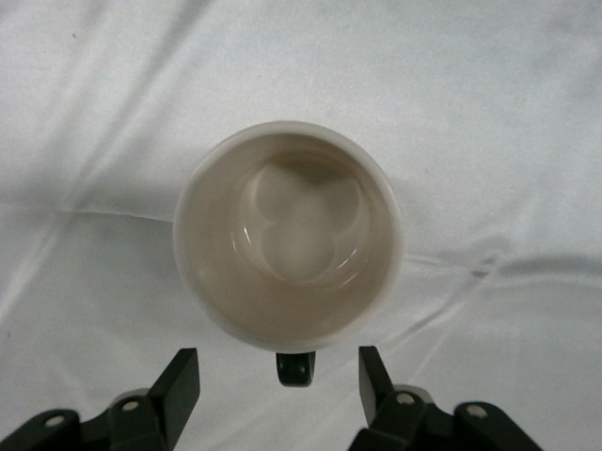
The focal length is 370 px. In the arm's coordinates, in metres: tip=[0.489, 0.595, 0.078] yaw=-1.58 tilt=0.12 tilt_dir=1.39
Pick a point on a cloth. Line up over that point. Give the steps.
Cloth: at (471, 98)
Where the gripper would land: (300, 305)
Gap right in the image ~ 0.106 m
Gap up in the image ~ 0.131 m
Image right, in the arm's axes = (cos(yaw), sin(yaw)) = (cos(-1.58), sin(-1.58)) = (-0.009, -1.000)
Image up, in the arm's axes = (-sin(yaw), cos(yaw)) = (1.000, -0.009)
Move = gap right * image right + gap up * image up = 0.106 * (-0.009, -1.000) + 0.131 * (1.000, -0.009) = (0.130, -0.107) m
Goal = tip + move = (0.489, 0.595) + (0.130, -0.107) = (0.619, 0.488) m
Length of the move = sqrt(0.130**2 + (-0.107)**2) = 0.168 m
Lined up to begin with (within 0.02 m)? 0.168 >= 0.02, so no
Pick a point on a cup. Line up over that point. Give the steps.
Cup: at (287, 225)
Where the gripper would land: (300, 305)
Gap right in the image ~ -0.005 m
Gap up in the image ~ 0.056 m
Image right, in the arm's axes = (cos(yaw), sin(yaw)) = (cos(-1.58), sin(-1.58)) = (-0.009, -1.000)
Image up, in the arm's axes = (-sin(yaw), cos(yaw)) = (1.000, -0.009)
Move = gap right * image right + gap up * image up = -0.005 * (-0.009, -1.000) + 0.056 * (1.000, -0.009) = (0.056, 0.004) m
Goal = tip + move = (0.489, 0.595) + (0.056, 0.004) = (0.545, 0.599) m
Length of the move = sqrt(0.056**2 + 0.004**2) = 0.056 m
Lined up to begin with (within 0.02 m)? 0.056 >= 0.02, so no
